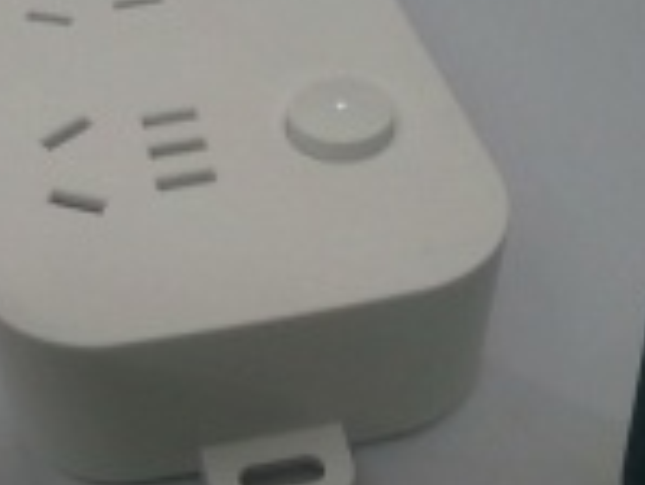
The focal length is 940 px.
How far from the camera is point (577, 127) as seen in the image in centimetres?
18.3

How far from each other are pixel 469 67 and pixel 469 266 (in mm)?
87

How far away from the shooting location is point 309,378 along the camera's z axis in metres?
0.116

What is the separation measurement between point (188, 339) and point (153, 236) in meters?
0.016

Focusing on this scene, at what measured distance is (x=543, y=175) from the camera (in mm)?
173

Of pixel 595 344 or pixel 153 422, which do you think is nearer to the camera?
pixel 153 422

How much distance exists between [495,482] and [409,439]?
0.012 m

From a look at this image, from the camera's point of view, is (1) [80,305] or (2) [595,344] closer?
(1) [80,305]

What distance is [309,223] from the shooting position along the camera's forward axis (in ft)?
0.386

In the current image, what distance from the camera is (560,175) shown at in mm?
174

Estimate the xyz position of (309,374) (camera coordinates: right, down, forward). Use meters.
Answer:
(-0.002, 0.016, 0.115)

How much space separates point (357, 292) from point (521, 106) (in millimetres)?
87

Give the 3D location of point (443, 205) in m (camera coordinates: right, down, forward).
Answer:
(0.014, -0.004, 0.121)

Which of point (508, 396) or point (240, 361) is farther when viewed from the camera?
point (508, 396)

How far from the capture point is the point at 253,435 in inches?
4.76

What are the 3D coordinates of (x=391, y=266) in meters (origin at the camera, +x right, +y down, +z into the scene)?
(0.008, 0.003, 0.114)

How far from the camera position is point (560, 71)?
19.4 centimetres

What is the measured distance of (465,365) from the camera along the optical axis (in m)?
0.128

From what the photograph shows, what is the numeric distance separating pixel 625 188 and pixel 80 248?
10.0 cm

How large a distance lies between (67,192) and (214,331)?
0.029 meters

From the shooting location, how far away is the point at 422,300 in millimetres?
113
